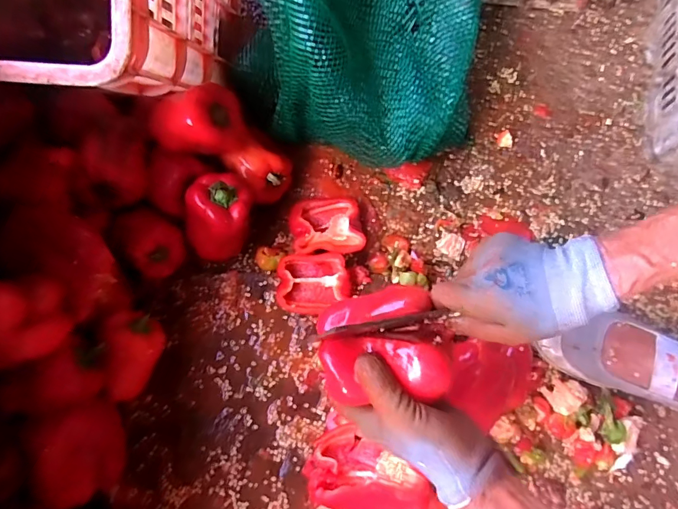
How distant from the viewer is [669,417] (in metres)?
0.513

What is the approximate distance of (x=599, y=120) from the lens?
612 mm

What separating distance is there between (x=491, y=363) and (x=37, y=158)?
541mm

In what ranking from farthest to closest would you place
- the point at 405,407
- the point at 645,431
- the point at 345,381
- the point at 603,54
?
the point at 603,54 → the point at 645,431 → the point at 345,381 → the point at 405,407

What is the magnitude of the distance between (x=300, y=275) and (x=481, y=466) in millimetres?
300

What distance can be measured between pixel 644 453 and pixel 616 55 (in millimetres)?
539

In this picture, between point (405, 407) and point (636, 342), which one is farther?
point (636, 342)

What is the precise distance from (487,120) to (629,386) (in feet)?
1.255

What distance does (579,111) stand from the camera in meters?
0.616

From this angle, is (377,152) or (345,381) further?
(377,152)

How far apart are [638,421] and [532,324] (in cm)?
28.2

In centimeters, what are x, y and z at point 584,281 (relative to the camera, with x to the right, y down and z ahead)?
(18.7, 2.1, 32.9)

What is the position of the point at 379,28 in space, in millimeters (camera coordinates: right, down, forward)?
(49, -269, 516)

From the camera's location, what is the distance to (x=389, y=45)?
51.6cm

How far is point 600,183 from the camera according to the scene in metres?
0.590

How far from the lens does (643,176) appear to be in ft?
1.926

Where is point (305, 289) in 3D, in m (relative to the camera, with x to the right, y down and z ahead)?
(-0.041, 0.044, 0.537)

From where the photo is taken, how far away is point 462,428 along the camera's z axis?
13.22 inches

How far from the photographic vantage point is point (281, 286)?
1.729 ft

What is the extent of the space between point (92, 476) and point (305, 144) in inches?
18.49

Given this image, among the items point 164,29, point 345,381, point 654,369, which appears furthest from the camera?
point 654,369

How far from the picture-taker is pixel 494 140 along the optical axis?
60.9 cm
